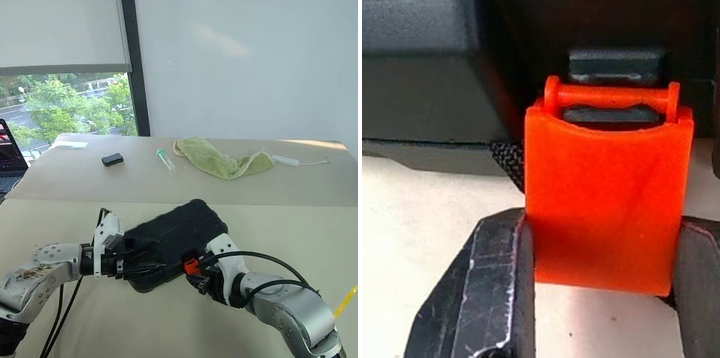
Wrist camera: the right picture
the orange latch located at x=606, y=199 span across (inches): 1.1
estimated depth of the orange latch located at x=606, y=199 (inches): 3.8
